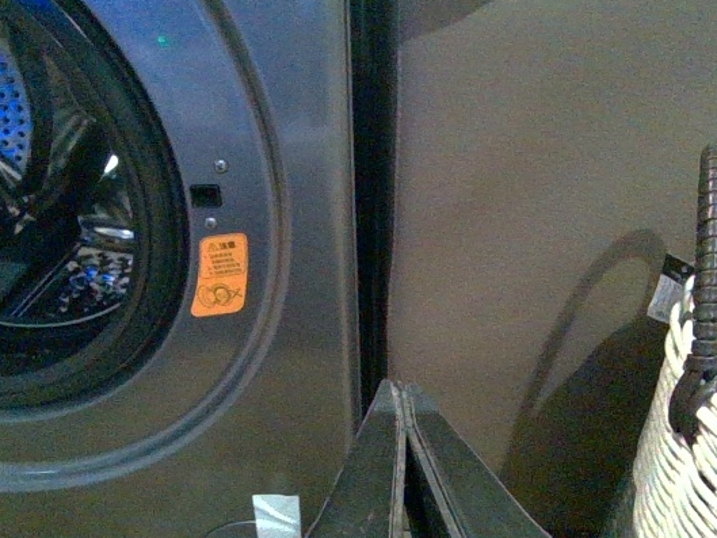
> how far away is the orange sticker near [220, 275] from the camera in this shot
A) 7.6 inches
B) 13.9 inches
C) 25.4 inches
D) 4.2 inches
B) 13.9 inches
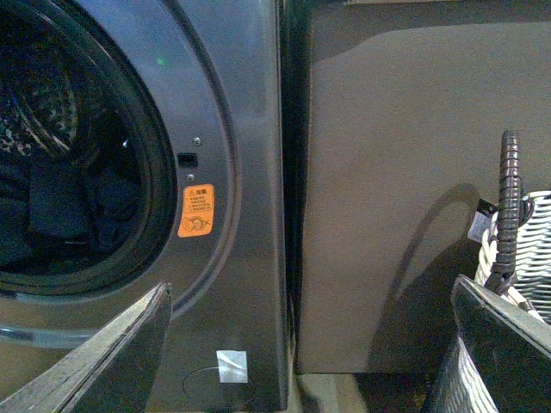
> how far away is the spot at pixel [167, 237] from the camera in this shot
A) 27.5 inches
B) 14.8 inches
B) 14.8 inches
